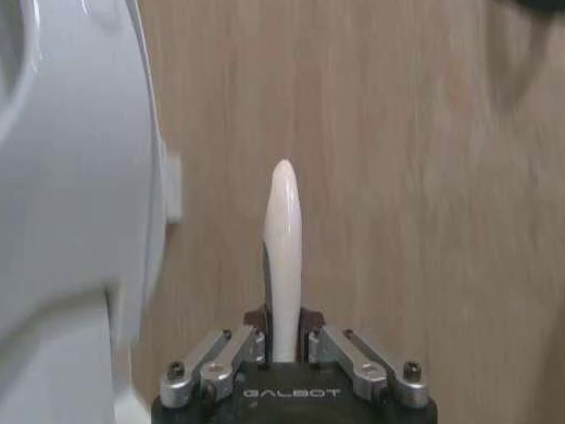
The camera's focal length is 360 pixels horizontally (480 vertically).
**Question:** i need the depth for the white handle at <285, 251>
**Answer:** 7.7 inches

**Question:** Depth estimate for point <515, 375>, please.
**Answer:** 15.8 inches

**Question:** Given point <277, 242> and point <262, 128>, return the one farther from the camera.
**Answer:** Point <262, 128>

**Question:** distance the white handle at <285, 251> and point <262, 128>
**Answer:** 14.0 inches

